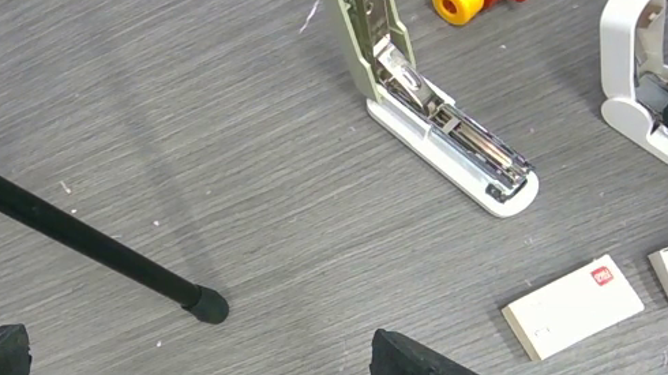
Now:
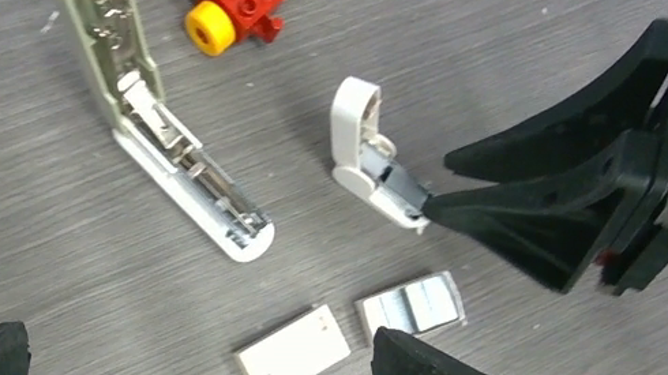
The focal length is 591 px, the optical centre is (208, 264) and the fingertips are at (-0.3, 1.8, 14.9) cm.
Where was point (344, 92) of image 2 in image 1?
[613, 2]
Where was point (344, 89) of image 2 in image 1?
out of view
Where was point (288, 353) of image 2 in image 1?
[563, 309]
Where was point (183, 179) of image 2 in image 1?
[438, 136]
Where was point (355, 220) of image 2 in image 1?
[638, 169]
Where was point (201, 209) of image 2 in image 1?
[457, 165]
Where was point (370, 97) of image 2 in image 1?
[647, 2]
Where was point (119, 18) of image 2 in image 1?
out of view
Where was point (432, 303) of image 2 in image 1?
out of view
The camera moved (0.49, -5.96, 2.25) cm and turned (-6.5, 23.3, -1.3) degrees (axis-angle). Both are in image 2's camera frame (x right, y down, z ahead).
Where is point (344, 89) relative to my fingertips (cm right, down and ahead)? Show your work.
Match in image 1: out of view, so can't triangulate
Depth by eye ≈ 27.6 cm
Right of the camera = (x - centre x) · depth / focal length = (344 - 208) · 27.6 / 591 = 6.4 cm
Down from the camera = (y - centre y) · depth / focal length = (89 - 264) · 27.6 / 591 = -8.2 cm
From the fingertips = (right, down, depth) - fingertips = (6.4, -8.2, 27.6) - (-0.3, 1.8, 14.9) = (6.7, -10.0, 12.7) cm
Between the fingers? no
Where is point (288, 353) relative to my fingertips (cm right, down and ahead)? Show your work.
Match in image 1: (563, 309)
Lens distortion: small
Without the rotation = (563, 309) rotated by (6.5, -23.3, 1.3) degrees = (287, 244)
Shift in y = 244 - 353 = -109 px
Pixels from centre = 244 - 264 = -20 px
Depth = (focal length · move down - pixels from centre · move ahead) / shift = (591 · (-5.96) - (-20) · 2.25) / (-109) = (-3522.36 - (-45)) / (-109) = -3477.36 / (-109) = 31.9 cm
Right of the camera = (x - centre x) · depth / focal length = (288 - 208) · 31.9 / 591 = 4.3 cm
Down from the camera = (y - centre y) · depth / focal length = (353 - 264) · 31.9 / 591 = 4.8 cm
From the fingertips = (right, down, depth) - fingertips = (4.3, 4.8, 31.9) - (-0.3, 1.8, 14.9) = (4.6, 3.0, 17.0) cm
Between the fingers? no
